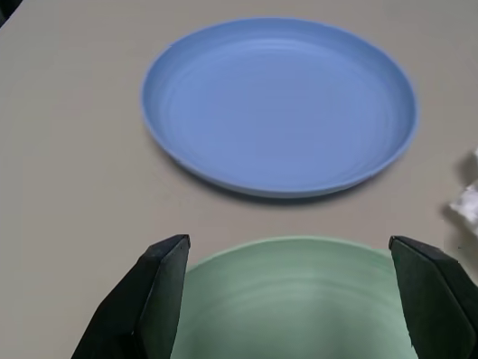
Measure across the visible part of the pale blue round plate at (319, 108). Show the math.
True size ≈ 18.4 cm
Opposite edges: (143, 108), (417, 108)
Size in the image = 417 − 143 = 274 px
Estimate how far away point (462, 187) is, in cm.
23.1
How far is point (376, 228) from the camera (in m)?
0.210
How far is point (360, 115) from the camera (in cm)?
25.6
